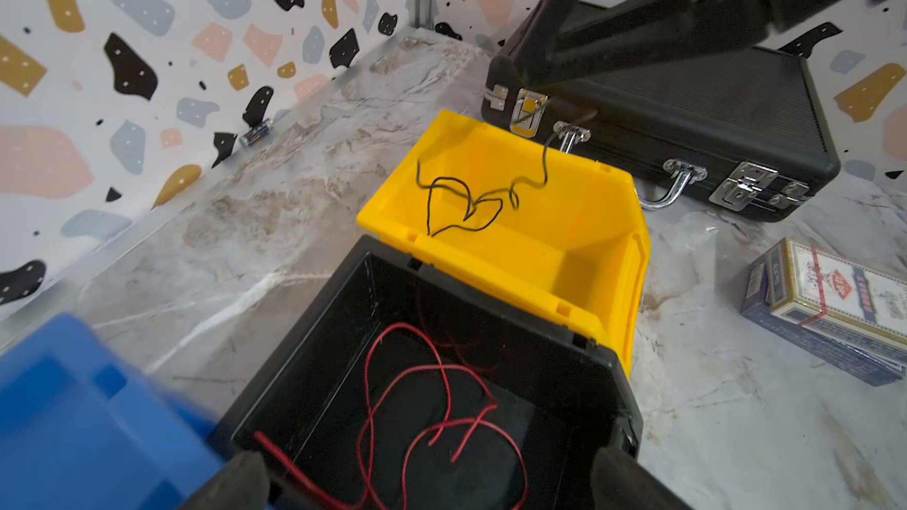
Operator: does the gripper need to shift right to line up with the yellow bin seen at 558,257
True or false?
Robot: true
Operator: Operator check: the black case seen at 724,111 left or right of TCP?
Robot: right
Operator: is the black bin seen at 554,378 more right than the gripper fingers
True or false?
Robot: true
Operator: Forward distance along the tool axis, fingertips to the black bin seen at 554,378 in mm?
Robot: 76 millimeters
Operator: in gripper-cam coordinates, is the black case seen at 724,111 an up move or a down move?
Robot: up
